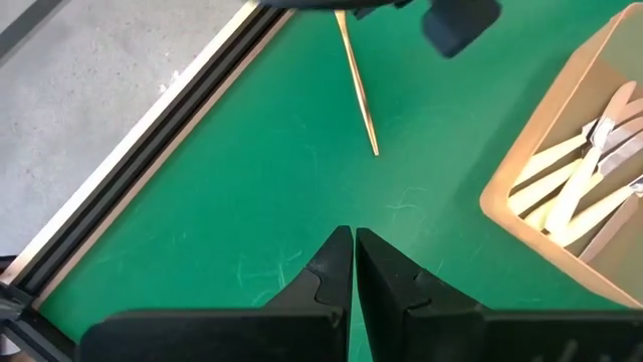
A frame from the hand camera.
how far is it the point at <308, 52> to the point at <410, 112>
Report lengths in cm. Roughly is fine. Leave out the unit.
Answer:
13
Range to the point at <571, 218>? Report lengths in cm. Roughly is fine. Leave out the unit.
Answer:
34
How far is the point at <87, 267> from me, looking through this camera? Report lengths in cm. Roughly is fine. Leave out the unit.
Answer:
33
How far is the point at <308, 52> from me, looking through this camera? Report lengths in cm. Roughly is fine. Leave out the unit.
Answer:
37
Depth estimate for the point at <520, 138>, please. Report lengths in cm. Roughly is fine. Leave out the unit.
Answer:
35
